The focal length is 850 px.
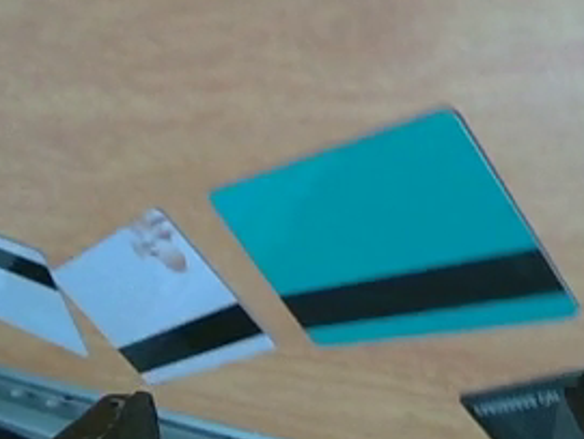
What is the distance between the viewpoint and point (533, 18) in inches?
5.46

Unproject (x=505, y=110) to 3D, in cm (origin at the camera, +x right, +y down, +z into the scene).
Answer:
(4.0, -2.0, 15.4)

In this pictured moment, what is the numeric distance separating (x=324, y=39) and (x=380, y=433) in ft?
0.42

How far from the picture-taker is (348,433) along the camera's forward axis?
0.26 meters

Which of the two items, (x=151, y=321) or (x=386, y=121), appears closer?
(x=386, y=121)

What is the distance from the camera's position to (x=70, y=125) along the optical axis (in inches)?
9.52

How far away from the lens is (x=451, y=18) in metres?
0.15

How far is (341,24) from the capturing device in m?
0.16

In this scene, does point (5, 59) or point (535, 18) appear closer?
point (535, 18)

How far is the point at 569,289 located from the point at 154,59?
0.11 m

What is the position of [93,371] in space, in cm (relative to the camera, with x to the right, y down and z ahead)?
(-7.6, 5.8, 34.0)

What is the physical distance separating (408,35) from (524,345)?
78 mm

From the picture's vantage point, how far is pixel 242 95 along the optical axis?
19.3 centimetres

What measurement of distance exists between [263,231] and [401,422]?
0.07 m

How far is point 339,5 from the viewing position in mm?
160

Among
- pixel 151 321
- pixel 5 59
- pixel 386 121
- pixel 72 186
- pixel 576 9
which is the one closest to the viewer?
pixel 576 9

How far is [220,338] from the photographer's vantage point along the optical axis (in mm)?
268

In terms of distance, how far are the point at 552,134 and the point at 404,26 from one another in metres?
0.03

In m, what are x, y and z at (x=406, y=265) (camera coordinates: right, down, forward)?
(0.027, 0.010, 0.197)

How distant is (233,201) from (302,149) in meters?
0.03

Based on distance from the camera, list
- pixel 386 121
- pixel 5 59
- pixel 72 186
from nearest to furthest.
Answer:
1. pixel 386 121
2. pixel 5 59
3. pixel 72 186

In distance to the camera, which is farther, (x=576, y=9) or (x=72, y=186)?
(x=72, y=186)

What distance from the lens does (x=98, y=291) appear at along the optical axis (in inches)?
11.66
